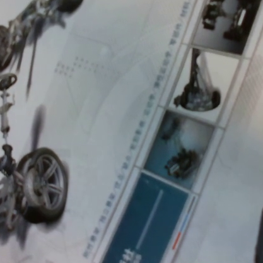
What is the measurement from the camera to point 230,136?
0.15 meters

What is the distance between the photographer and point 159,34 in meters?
0.17

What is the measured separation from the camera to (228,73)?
15.3 centimetres

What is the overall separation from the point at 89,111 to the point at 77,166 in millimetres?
26

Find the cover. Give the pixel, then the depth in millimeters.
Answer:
(113,118), 172 millimeters

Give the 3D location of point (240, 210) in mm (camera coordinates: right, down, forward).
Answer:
(40, 29, 139)

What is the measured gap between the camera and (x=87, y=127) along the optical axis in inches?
7.03

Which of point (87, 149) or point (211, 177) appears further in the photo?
point (87, 149)

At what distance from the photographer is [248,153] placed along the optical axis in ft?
0.47

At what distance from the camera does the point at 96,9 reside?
0.620ft

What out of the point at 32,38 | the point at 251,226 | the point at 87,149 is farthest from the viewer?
the point at 32,38

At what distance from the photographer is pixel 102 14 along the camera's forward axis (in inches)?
7.33

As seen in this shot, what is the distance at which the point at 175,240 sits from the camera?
0.15 m

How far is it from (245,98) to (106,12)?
0.08 metres

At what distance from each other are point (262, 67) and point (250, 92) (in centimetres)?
1.1

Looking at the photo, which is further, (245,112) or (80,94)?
(80,94)

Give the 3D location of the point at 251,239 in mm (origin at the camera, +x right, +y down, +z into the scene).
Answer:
(43, 38, 135)
